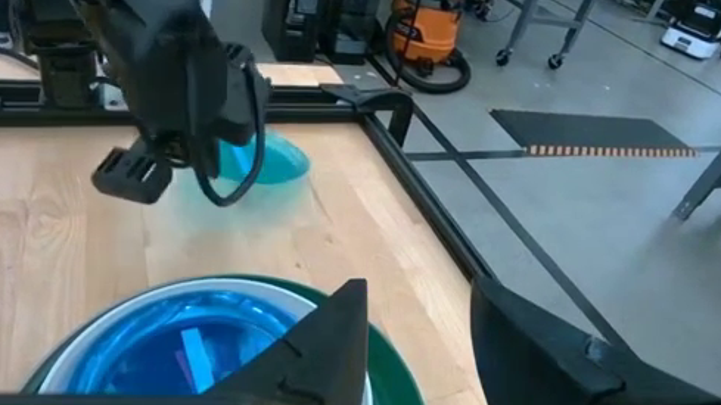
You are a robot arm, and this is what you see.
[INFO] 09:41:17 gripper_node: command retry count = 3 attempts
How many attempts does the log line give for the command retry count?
3 attempts
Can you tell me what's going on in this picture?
A black robot arm holds a translucent teal object over a wooden tabletop, with stacked round dishes and dark gripper fingers in the foreground and a workshop floor behind.
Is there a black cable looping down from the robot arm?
Yes, a black cable hangs in a loop from the arm.
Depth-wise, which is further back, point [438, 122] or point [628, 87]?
Point [628, 87] sits farther back.
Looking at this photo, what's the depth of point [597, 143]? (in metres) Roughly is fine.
Somewhere near 3.0 meters.
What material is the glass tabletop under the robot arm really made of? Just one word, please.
Wood
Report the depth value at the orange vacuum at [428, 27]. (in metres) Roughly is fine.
Close to 3.2 meters.
